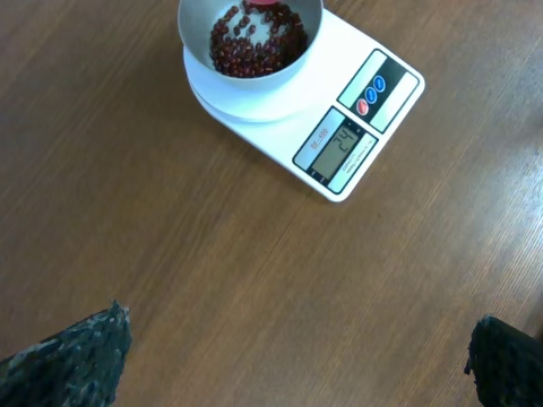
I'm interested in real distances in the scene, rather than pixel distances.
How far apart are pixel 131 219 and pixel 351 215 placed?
0.711 feet

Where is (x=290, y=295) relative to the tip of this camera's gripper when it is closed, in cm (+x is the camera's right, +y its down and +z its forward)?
(1.0, 5.3, 25.1)

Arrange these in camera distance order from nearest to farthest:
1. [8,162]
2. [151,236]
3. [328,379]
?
1. [328,379]
2. [151,236]
3. [8,162]

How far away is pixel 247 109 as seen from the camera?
34.0 cm

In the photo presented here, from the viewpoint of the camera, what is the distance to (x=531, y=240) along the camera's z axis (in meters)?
0.325

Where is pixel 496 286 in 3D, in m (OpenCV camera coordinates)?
(0.210, 0.078, 0.323)

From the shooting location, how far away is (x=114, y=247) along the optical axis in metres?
0.376

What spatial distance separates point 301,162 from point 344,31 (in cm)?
13.8

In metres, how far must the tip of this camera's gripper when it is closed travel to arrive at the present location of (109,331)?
0.046

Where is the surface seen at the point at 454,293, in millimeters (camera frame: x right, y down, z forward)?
(171, 84, 327)

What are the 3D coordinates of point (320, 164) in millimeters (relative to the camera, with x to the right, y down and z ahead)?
(47, -37, 342)

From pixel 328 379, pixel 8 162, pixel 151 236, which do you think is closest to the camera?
pixel 328 379

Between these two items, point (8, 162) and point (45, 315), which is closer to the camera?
point (45, 315)

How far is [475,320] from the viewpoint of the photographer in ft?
1.054

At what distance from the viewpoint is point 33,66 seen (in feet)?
1.380

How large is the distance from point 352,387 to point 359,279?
97mm

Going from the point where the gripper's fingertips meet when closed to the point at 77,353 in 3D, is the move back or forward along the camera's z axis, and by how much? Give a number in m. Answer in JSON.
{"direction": "back", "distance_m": 0.017}

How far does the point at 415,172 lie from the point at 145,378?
32.3 cm

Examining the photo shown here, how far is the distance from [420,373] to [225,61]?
33.6 centimetres

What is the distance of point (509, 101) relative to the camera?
347 mm

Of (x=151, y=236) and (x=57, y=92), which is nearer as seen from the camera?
(x=151, y=236)

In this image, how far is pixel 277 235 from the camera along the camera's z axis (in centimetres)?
35.7

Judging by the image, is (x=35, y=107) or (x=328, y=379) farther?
(x=35, y=107)

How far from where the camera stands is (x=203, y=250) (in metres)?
0.364

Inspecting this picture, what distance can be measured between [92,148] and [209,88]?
0.478 ft

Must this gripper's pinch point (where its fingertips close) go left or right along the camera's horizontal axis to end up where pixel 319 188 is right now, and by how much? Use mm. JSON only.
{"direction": "right", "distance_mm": 37}

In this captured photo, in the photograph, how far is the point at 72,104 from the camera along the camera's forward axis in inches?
16.03
